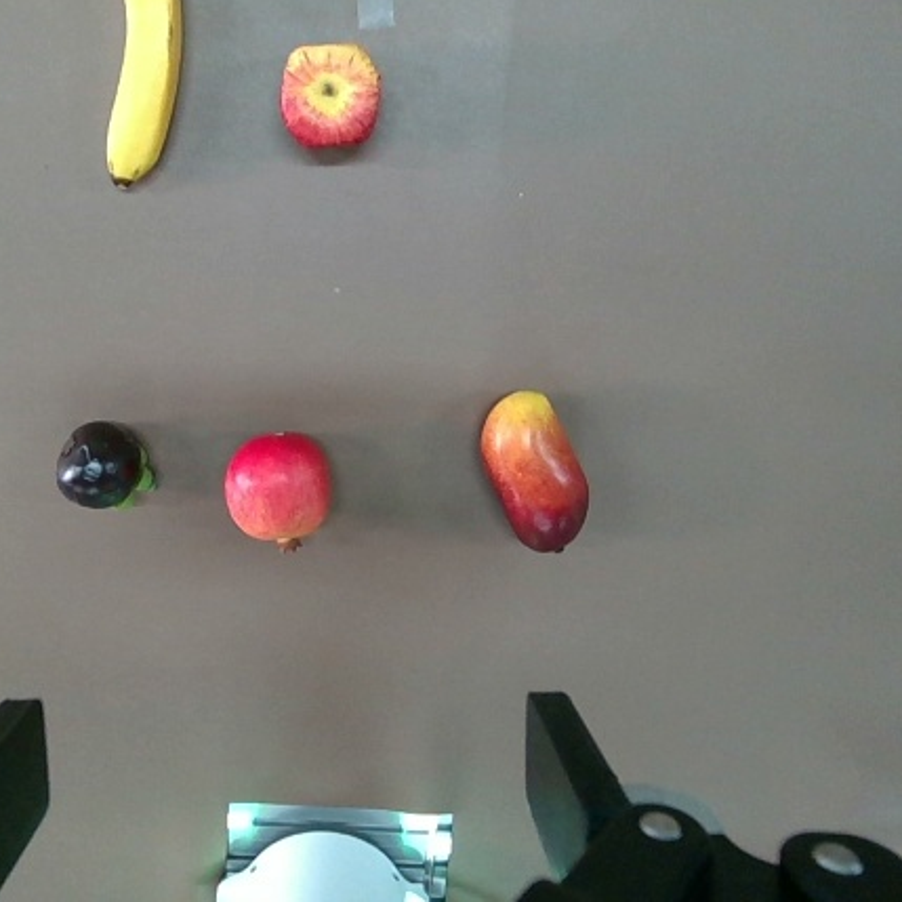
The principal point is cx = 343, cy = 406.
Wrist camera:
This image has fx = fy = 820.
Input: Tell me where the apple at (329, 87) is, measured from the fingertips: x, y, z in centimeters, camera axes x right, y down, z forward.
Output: (0.2, -26.0, 34.0)
